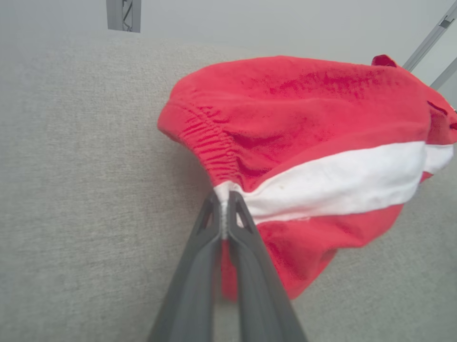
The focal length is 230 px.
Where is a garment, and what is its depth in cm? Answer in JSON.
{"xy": [329, 160], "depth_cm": 13.0}
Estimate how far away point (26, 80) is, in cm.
17.7
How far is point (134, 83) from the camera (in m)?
0.21
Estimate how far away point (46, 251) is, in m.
0.11
